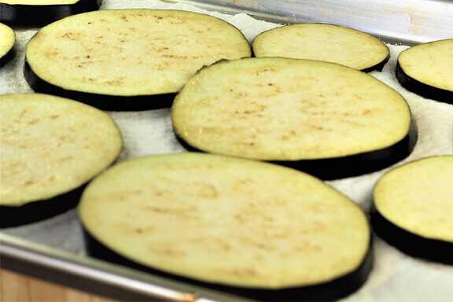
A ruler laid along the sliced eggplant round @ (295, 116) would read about 10.0 cm.
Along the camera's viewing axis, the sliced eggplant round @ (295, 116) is 46.7 cm out.
